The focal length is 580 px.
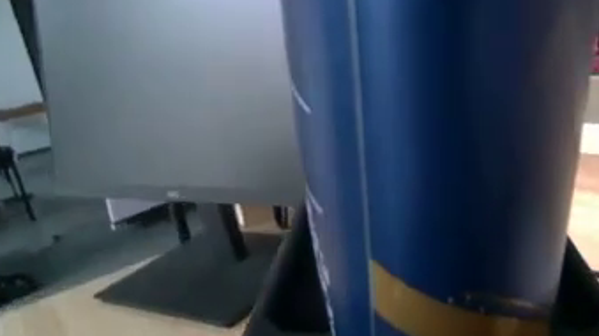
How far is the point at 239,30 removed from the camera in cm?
53.7

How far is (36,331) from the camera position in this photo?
667 millimetres

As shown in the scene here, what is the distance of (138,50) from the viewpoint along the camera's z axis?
643 millimetres

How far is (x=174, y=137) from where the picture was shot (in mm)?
629

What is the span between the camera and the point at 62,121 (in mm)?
731

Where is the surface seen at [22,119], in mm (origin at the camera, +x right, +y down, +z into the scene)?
(-1846, -322, 4157)

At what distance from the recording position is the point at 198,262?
0.70m

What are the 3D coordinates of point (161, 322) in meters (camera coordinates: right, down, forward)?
(-0.137, 0.158, 0.603)

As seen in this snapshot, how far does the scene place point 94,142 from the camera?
27.84 inches

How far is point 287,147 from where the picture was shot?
0.51m

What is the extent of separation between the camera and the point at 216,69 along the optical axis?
1.860 ft

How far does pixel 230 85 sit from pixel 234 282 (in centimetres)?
20.7

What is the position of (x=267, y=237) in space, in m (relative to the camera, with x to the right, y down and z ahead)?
(-0.036, 0.085, 0.706)
